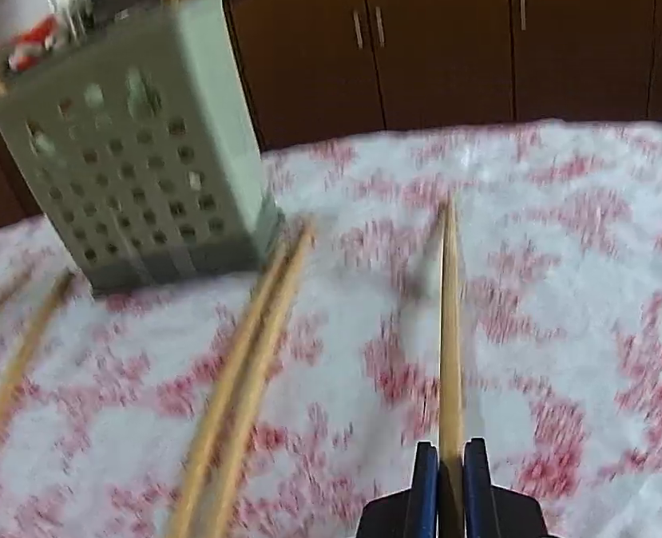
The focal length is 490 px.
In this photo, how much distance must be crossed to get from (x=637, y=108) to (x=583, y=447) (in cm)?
147.7

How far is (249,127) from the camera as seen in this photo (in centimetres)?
26.3

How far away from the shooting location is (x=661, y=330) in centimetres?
17.1

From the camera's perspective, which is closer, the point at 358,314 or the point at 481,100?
the point at 358,314

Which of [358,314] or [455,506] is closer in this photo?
[455,506]

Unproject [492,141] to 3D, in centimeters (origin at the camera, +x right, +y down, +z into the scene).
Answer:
(11.1, -9.4, 33.4)

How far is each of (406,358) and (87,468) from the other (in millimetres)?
153

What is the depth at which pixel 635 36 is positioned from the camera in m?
1.101

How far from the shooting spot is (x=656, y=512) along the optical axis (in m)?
0.115

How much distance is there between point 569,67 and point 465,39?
31.2cm

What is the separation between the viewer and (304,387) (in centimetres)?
19.8

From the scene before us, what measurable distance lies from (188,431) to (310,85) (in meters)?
1.344

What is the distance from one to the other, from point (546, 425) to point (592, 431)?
0.017 m

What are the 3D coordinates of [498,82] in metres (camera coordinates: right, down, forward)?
(0.450, -0.549, 1.292)

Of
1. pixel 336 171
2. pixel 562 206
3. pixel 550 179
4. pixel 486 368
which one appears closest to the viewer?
pixel 486 368

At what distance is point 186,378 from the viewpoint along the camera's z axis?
0.718 feet

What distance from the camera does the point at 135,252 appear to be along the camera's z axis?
27.4 cm

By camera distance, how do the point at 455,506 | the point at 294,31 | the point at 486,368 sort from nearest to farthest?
the point at 455,506 → the point at 486,368 → the point at 294,31

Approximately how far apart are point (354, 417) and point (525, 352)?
72mm

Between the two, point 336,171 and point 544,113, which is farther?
point 544,113

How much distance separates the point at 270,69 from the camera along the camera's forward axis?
137.7 cm

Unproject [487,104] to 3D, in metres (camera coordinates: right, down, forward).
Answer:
(0.433, -0.494, 1.342)

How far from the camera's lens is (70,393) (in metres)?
0.234
